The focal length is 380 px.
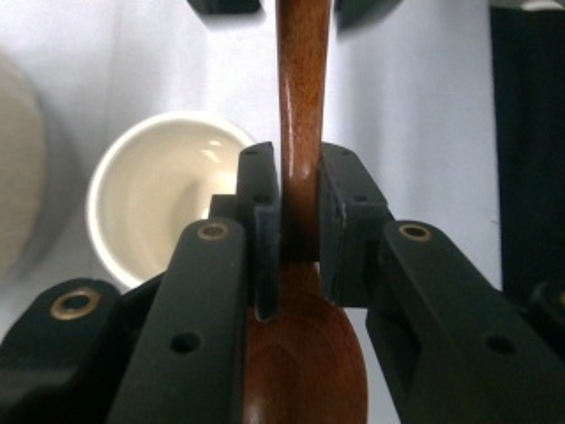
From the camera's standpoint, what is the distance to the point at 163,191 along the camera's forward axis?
0.538ft

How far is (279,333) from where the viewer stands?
101 millimetres

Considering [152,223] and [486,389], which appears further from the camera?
[152,223]

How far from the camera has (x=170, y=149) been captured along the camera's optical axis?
14.5 centimetres

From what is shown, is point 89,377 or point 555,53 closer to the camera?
point 89,377

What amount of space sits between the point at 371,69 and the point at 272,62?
52 mm

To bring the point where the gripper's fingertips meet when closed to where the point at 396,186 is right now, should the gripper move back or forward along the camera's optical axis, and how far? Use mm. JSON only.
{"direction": "forward", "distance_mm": 82}

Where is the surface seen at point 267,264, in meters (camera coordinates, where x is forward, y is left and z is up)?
(0.086, 0.003, -0.012)

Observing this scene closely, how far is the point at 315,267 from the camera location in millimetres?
109

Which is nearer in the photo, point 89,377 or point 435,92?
point 89,377

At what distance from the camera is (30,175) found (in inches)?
6.74

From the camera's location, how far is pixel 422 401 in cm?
6.3

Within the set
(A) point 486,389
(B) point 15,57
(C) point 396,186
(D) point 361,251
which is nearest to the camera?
(A) point 486,389

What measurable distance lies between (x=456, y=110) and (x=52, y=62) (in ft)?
0.728

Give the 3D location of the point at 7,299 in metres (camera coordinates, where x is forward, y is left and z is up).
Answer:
(0.195, 0.145, -0.046)

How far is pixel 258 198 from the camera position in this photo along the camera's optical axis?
0.089 meters

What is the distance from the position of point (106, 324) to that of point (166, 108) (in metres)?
0.166

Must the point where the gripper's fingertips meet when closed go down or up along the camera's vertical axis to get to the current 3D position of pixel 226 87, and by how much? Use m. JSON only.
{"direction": "up", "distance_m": 0.062}

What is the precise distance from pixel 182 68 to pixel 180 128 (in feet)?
0.295

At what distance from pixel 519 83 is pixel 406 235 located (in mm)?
263

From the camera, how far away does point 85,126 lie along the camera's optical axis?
0.206m

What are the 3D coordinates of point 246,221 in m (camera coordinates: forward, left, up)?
(0.087, 0.008, -0.002)

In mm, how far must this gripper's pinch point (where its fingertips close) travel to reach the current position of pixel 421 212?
104

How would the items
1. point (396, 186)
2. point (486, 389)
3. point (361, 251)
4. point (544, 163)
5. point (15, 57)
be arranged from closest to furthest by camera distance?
point (486, 389) → point (361, 251) → point (396, 186) → point (15, 57) → point (544, 163)

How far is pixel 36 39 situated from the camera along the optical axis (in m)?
0.215

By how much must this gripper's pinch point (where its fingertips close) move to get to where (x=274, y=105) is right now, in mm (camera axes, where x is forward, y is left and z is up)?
(92, 5, 51)
